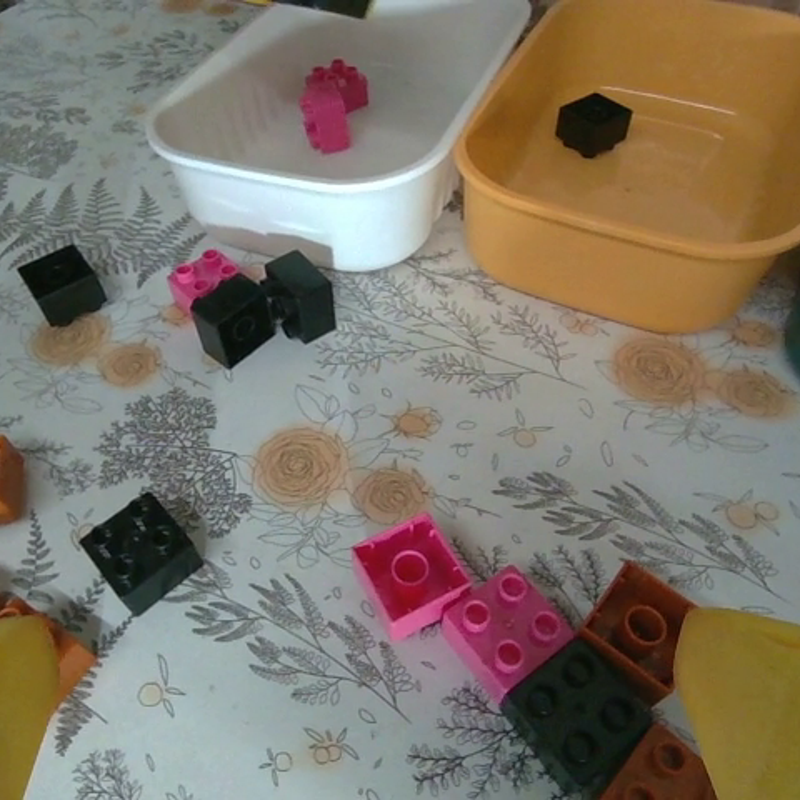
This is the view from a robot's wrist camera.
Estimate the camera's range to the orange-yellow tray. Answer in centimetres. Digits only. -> 28.0
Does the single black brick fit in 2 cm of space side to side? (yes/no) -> No.
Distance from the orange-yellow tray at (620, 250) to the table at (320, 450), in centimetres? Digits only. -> 15.6
